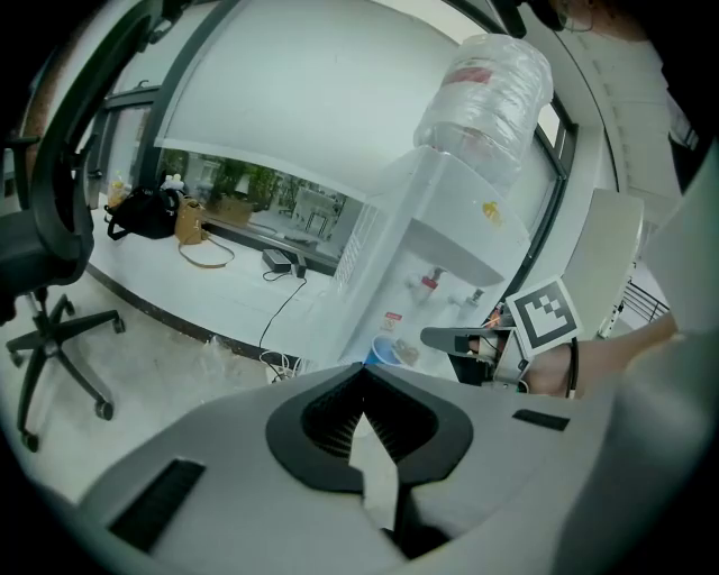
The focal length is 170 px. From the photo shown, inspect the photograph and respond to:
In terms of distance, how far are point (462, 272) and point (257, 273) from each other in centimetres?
64.5

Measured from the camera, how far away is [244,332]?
0.590 metres

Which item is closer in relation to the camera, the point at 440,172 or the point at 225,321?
the point at 440,172

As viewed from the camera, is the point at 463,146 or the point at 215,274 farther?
the point at 215,274

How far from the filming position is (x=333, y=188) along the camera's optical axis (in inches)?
29.00

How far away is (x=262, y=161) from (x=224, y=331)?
2.557ft

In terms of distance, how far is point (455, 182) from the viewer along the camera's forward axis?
191 millimetres

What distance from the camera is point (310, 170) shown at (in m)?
0.678

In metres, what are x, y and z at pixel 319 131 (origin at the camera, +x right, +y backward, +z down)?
(-0.184, -0.597, -0.690)

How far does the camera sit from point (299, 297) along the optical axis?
1.889 ft

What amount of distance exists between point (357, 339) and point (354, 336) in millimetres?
12

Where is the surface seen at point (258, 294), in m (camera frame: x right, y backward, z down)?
(-0.351, -0.534, 0.034)

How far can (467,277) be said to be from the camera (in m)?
0.301

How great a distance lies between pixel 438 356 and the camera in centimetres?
35.8

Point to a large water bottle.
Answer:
(484,89)

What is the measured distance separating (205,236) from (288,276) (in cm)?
46.4

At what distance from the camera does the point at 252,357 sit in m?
0.646
